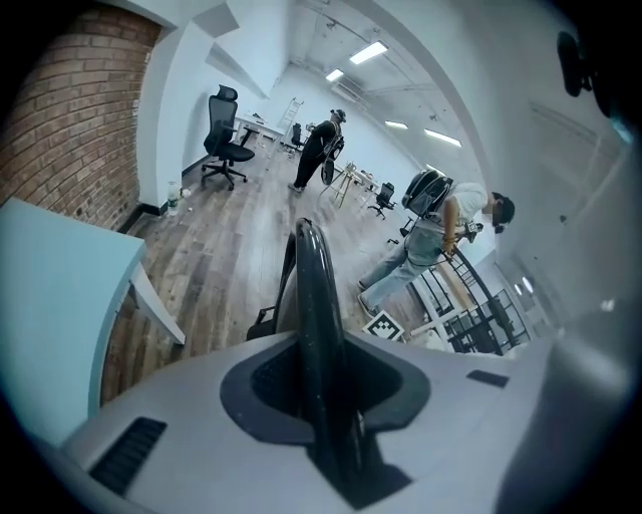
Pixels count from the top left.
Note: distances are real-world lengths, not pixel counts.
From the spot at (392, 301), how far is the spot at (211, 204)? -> 244 centimeters
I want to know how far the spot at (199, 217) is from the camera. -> 117 centimeters
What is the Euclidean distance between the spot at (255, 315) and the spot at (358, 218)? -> 305 centimeters
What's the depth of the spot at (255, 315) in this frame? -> 93 centimeters
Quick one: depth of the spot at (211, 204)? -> 135 centimeters
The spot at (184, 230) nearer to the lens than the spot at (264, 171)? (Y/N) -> Y
